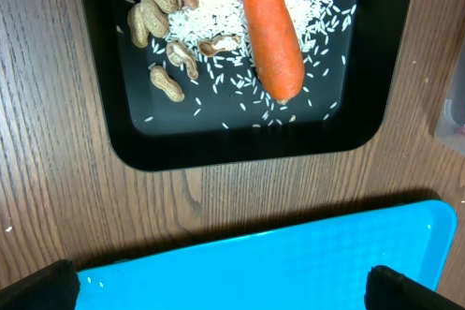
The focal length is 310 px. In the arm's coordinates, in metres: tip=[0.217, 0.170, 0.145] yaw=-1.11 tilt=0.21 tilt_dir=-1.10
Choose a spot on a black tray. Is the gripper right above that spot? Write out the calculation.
Black tray: at (185, 140)
Where the gripper would land: (179, 127)
Gap right in the picture ≈ 0.004 m
Gap up in the picture ≈ -0.008 m
Picture right, in the arm's axes = (cos(yaw), sin(yaw)) = (cos(-1.11), sin(-1.11)) = (0.445, -0.896)
Picture up, in the arm's axes = (-sin(yaw), cos(yaw)) = (0.896, 0.445)
Move = gap right · picture right + gap up · picture up = 0.004 · (0.445, -0.896) + (-0.008) · (0.896, 0.445) = (-0.005, -0.007) m
Target = tip + move = (0.217, 0.170) + (-0.005, -0.007) = (0.212, 0.163) m
Length of the move = √((-0.005)² + (-0.007)²) = 0.009 m
Lined up (within 0.02 m)? 0.009 < 0.02, so yes
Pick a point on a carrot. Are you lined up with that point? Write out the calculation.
Carrot: at (274, 40)
Where the gripper would land: (179, 127)
Gap right in the picture ≈ 0.059 m
Gap up in the picture ≈ 0.062 m
Picture right, in the arm's axes = (cos(yaw), sin(yaw)) = (cos(-1.11), sin(-1.11)) = (0.445, -0.896)
Picture up, in the arm's axes = (-sin(yaw), cos(yaw)) = (0.896, 0.445)
Move = gap right · picture right + gap up · picture up = 0.059 · (0.445, -0.896) + 0.062 · (0.896, 0.445) = (0.082, -0.025) m
Target = tip + move = (0.217, 0.170) + (0.082, -0.025) = (0.299, 0.145) m
Length of the move = √(0.082² + (-0.025)²) = 0.086 m
Lined up (within 0.02 m)? 0.086 ≥ 0.02, so no
